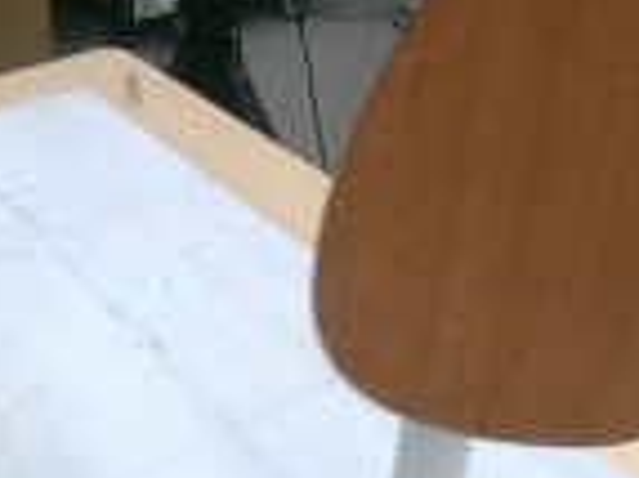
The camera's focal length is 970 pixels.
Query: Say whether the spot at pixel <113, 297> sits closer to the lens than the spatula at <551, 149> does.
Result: no
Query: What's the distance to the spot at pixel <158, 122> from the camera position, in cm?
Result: around 76.6 centimeters
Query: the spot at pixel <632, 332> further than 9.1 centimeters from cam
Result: yes
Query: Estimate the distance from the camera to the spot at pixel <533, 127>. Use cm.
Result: around 17.7 centimeters
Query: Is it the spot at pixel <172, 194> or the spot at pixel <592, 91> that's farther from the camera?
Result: the spot at pixel <172, 194>
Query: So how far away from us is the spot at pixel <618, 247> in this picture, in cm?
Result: around 18.8 centimeters
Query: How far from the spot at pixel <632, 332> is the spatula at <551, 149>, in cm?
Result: around 4.2 centimeters
